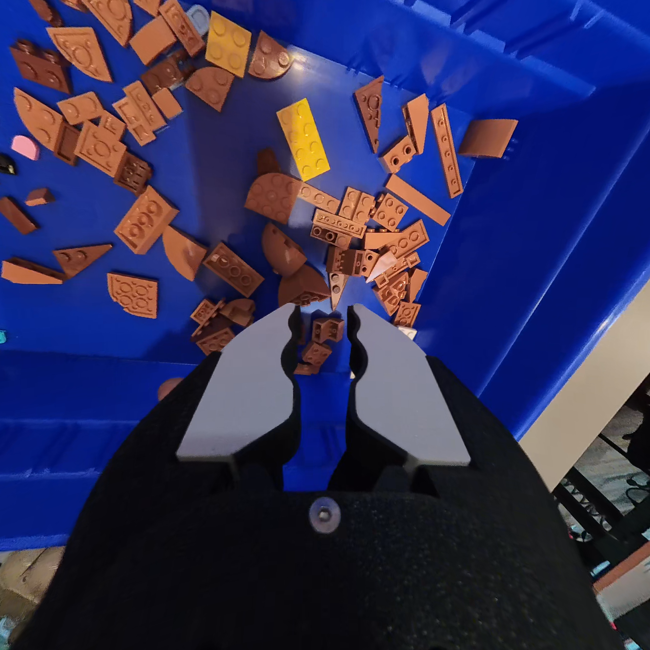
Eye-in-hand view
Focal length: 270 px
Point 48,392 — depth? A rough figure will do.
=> 15 centimeters
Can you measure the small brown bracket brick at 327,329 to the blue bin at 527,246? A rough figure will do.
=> 12 centimeters
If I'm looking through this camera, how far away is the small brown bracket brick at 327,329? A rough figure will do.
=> 20 centimeters
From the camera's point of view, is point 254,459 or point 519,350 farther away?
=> point 519,350
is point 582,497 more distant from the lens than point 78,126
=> yep
